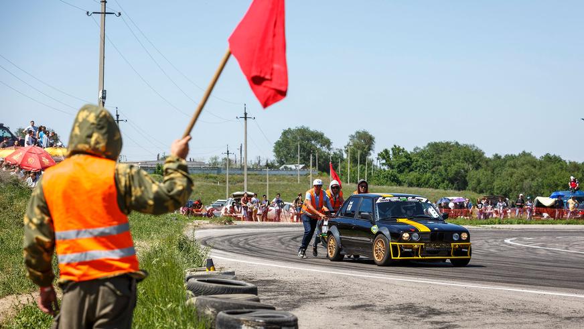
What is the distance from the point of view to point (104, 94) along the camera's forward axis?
34.8 meters

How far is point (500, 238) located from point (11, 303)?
22053 mm

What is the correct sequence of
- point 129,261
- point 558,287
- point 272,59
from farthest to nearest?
point 558,287 → point 272,59 → point 129,261

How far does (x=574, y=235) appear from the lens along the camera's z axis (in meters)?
32.0

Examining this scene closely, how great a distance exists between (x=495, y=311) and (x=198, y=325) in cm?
409

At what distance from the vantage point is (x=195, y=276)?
895 centimetres

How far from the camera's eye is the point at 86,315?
4043 mm

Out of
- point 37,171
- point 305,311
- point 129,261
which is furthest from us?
point 37,171

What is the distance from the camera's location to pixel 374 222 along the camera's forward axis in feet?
52.7

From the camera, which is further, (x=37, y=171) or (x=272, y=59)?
(x=37, y=171)

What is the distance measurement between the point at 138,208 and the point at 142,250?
9273 millimetres

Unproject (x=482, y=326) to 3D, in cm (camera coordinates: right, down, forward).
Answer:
(193, 164, 809)

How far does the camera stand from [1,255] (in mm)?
13000

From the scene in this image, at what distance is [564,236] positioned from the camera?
102 ft

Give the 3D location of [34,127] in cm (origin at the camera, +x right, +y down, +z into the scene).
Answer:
(-970, -139, 3008)

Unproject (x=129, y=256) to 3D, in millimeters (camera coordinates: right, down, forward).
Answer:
(-844, 477, 4152)

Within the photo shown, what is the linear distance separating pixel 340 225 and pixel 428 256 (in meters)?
2.59

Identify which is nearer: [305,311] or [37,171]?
[305,311]

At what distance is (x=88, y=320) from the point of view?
405 centimetres

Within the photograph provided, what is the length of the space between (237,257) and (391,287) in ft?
22.3

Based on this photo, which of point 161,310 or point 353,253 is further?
point 353,253

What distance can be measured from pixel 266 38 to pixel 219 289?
3290 mm

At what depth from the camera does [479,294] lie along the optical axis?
35.2ft
